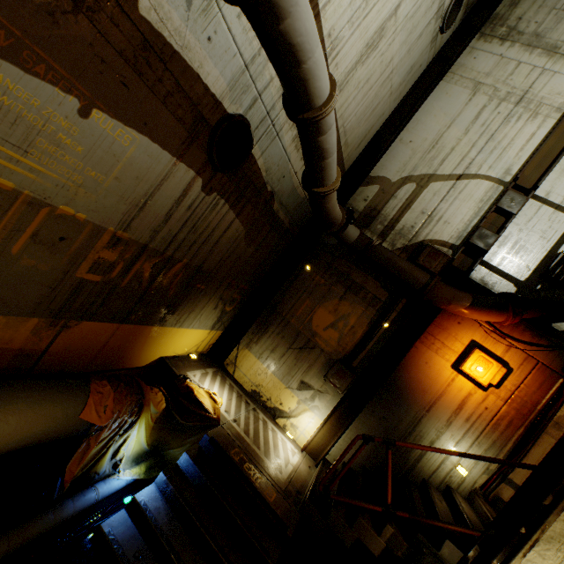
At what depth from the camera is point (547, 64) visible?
682 centimetres

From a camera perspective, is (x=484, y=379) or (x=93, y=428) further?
(x=484, y=379)

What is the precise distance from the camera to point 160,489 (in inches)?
167

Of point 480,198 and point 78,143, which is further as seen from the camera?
point 480,198

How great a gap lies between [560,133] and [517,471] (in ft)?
24.0

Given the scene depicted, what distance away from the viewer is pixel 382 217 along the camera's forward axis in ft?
23.9

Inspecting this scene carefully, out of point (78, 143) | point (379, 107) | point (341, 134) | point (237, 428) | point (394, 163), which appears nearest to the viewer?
point (78, 143)

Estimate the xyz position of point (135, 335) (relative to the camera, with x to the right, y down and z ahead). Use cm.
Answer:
(-263, 95, 505)

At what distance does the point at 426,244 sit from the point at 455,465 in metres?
4.81

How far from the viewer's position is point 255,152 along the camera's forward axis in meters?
4.59

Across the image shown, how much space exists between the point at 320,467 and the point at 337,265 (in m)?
4.64

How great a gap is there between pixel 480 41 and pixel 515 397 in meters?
8.84

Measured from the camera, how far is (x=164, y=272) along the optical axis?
4.66 m

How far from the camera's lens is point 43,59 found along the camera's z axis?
222 centimetres

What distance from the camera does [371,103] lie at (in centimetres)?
648

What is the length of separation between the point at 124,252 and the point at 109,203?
772mm

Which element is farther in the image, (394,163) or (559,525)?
(394,163)

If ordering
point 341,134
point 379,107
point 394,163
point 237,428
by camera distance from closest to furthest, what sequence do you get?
point 237,428 → point 341,134 → point 379,107 → point 394,163

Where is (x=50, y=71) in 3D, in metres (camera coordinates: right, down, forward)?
(-1.88, -1.71, 2.29)

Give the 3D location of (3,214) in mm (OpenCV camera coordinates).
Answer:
(-2577, -625, 2613)

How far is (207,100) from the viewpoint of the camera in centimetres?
345

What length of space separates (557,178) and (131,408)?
9.60m

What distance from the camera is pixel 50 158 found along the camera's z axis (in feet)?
8.62
